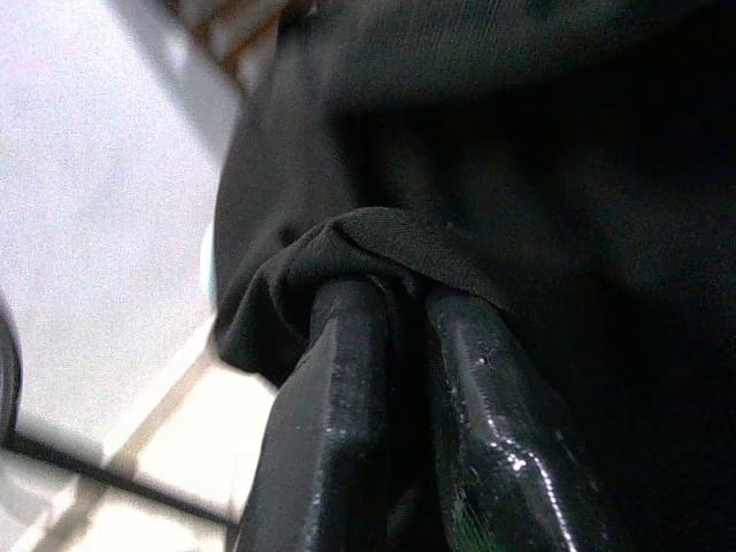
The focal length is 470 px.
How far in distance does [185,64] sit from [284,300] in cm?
103.8

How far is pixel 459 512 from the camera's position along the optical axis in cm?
6.1

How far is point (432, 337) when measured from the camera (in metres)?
0.076

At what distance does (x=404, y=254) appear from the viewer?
8.4 centimetres

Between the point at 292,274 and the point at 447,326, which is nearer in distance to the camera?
the point at 447,326

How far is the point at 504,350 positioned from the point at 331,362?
2.4 cm

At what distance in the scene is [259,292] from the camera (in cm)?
10.9

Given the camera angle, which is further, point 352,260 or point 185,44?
point 185,44

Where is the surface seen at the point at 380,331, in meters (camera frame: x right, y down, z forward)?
(0.001, 0.009, 0.074)

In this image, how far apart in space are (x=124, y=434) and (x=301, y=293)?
1.118 metres

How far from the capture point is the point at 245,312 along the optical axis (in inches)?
4.45

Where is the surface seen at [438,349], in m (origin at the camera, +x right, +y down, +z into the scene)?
(0.010, 0.012, 0.072)

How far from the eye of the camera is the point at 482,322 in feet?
0.234

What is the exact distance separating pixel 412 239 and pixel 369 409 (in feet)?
0.118

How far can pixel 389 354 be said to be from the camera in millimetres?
76

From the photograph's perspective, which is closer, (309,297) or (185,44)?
(309,297)

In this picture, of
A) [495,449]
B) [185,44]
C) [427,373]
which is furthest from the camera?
[185,44]

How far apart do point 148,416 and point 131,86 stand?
0.694 m

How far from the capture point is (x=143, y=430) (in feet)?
3.340

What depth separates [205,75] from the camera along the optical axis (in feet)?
3.255

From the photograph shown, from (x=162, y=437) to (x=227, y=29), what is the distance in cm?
91.3

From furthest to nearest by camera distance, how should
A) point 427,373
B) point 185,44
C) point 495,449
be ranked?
point 185,44 → point 427,373 → point 495,449

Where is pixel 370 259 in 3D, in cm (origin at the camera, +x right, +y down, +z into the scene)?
(0.0, -0.3, 8.7)
